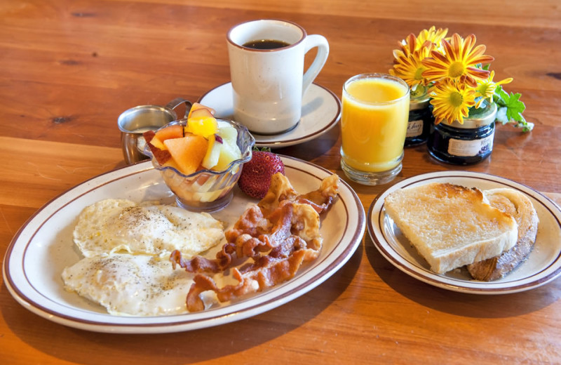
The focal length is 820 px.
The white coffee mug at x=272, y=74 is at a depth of 76.3 centimeters.
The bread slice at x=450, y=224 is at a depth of 65.1 centimeters.
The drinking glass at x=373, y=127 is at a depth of 72.6 centimeters.
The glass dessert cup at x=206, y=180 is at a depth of 68.8 centimeters.
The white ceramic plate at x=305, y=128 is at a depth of 81.0 centimeters.
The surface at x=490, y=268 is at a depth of 63.1 centimeters.
